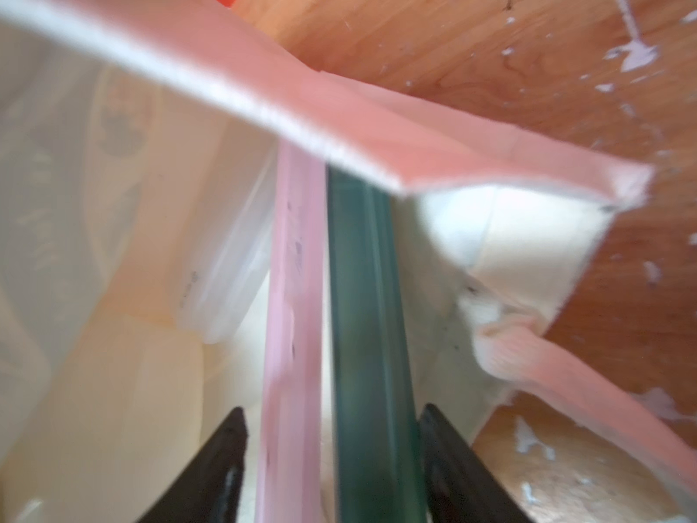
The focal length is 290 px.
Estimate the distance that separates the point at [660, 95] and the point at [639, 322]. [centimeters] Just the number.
8.8
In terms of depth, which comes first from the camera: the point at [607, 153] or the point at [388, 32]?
point at [607, 153]
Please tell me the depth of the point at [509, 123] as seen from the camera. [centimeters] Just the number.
16.5
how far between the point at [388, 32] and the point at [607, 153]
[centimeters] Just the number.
18.6
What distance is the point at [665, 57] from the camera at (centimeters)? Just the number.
12.7
